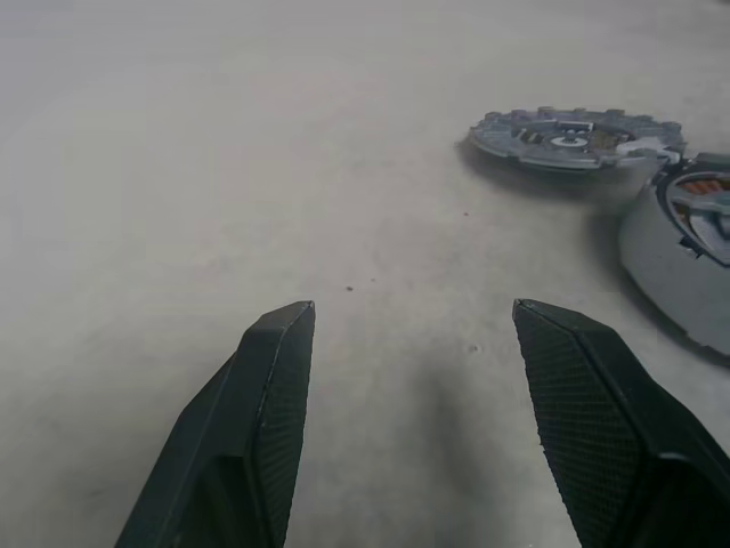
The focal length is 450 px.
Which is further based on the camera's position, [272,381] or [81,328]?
[81,328]

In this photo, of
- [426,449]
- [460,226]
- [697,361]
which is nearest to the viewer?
[426,449]

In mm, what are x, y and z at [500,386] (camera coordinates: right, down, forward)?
(38, 31, 127)

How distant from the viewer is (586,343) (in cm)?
7.4

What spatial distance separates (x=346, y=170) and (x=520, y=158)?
0.07 m

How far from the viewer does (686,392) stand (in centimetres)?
13.0

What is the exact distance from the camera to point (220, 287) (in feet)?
0.49

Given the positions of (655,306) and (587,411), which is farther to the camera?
(655,306)

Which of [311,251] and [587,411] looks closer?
[587,411]

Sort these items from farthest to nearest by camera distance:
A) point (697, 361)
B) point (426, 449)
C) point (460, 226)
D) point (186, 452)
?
point (460, 226), point (697, 361), point (426, 449), point (186, 452)

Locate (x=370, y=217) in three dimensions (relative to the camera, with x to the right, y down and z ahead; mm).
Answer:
(2, -24, 179)

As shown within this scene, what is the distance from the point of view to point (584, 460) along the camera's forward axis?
72 millimetres

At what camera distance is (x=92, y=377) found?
4.80 inches

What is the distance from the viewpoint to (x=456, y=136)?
233 mm

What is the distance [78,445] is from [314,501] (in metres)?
0.06

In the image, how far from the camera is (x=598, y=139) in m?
0.20

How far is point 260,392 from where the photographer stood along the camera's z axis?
0.07 m

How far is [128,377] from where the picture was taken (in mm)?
123

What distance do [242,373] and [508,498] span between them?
0.07 metres

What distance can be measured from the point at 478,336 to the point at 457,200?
7.3 centimetres

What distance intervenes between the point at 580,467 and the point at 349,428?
0.06 meters

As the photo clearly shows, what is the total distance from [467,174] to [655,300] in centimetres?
9.5

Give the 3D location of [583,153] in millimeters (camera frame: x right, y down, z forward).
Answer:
(90, -51, 184)
